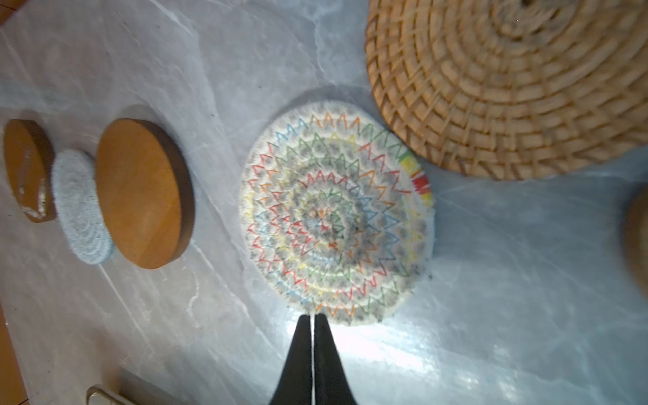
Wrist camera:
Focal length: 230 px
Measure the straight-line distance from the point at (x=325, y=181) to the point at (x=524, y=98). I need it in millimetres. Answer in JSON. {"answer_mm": 80}
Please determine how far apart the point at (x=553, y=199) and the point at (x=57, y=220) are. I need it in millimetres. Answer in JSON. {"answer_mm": 434}
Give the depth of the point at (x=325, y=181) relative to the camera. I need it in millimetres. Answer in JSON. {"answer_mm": 113}
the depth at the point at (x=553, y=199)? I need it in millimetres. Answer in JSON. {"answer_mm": 83}
